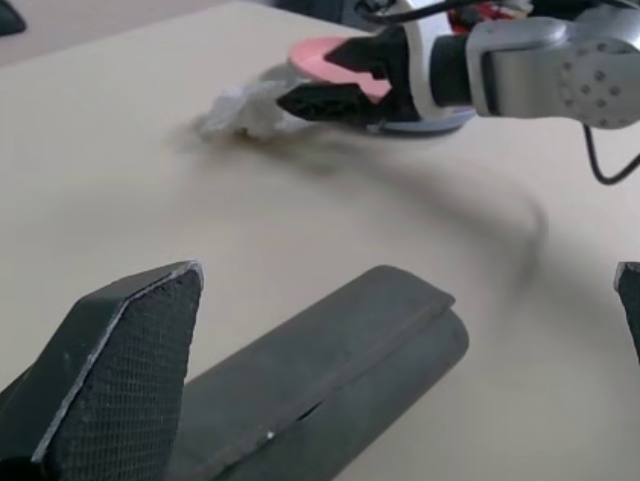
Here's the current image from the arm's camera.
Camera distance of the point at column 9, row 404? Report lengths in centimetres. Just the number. 6.3
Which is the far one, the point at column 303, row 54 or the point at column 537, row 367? point at column 303, row 54
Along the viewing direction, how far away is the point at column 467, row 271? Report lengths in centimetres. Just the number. 35.5
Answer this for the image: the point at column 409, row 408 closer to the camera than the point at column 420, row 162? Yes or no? Yes.
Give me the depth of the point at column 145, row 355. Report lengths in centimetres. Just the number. 8.1
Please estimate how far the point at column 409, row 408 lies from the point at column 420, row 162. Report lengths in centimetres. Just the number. 25.1
